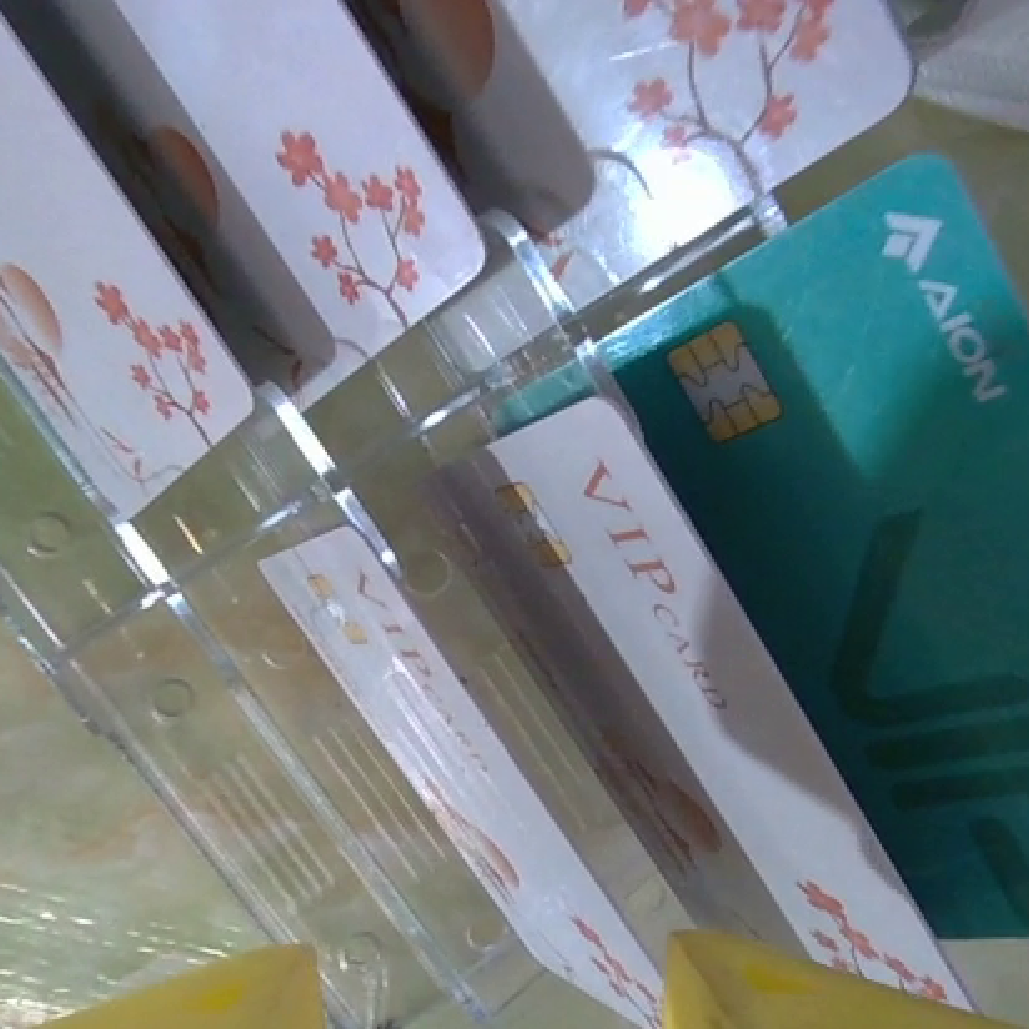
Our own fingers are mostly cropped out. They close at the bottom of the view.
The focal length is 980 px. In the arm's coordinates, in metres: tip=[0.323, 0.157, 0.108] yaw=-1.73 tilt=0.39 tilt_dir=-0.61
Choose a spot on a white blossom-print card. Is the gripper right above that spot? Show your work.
White blossom-print card: pixel (668, 688)
Spot straight below the gripper: (400, 750)
Gap right in the image: about 0.024 m
Gap up in the image: about 0.025 m
Image right, in the arm's axes = (cos(yaw), sin(yaw)) = (cos(-1.73), sin(-1.73)) = (-0.159, -0.987)
Image up, in the arm's axes = (-sin(yaw), cos(yaw)) = (0.987, -0.159)
Move = gap right * image right + gap up * image up = 0.024 * (-0.159, -0.987) + 0.025 * (0.987, -0.159) = (0.021, -0.028) m
Target = tip + move = (0.323, 0.157) + (0.021, -0.028) = (0.344, 0.129) m
Length of the move = sqrt(0.021^2 + (-0.028)^2) = 0.035 m
Lined up (within 0.02 m)? 0.035 >= 0.02, so no
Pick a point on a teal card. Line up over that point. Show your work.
Teal card: pixel (917, 675)
Spot straight below the gripper: (400, 750)
Gap right in the image: about 0.048 m
Gap up in the image: about 0.027 m
Image right, in the arm's axes = (cos(yaw), sin(yaw)) = (cos(-1.73), sin(-1.73)) = (-0.159, -0.987)
Image up, in the arm's axes = (-sin(yaw), cos(yaw)) = (0.987, -0.159)
Move = gap right * image right + gap up * image up = 0.048 * (-0.159, -0.987) + 0.027 * (0.987, -0.159) = (0.019, -0.052) m
Target = tip + move = (0.323, 0.157) + (0.019, -0.052) = (0.342, 0.105) m
Length of the move = sqrt(0.019^2 + (-0.052)^2) = 0.055 m
Lined up before moving (within 0.02 m)? 0.055 >= 0.02, so no
